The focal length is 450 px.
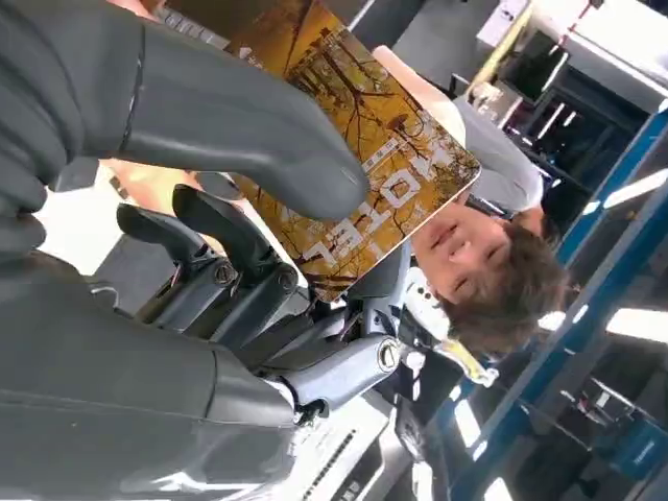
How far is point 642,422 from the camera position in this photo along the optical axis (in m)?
1.845

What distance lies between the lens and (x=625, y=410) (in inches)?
74.73

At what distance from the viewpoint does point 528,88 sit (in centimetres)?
289.0

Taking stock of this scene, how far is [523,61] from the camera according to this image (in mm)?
2934

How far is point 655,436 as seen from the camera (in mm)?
1798
